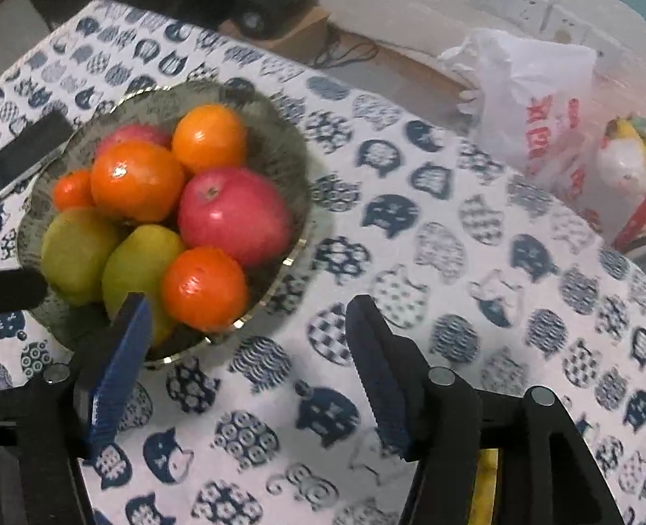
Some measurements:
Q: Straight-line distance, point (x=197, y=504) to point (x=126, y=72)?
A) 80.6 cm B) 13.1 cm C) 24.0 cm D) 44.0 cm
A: D)
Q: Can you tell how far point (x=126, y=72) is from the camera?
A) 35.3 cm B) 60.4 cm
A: A)
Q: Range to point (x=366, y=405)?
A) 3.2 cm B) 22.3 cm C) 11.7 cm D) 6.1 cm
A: B)
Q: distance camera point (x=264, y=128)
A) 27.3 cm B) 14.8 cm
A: A)
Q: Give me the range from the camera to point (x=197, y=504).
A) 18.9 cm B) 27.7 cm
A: A)
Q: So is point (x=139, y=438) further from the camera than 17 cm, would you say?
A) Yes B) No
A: A)
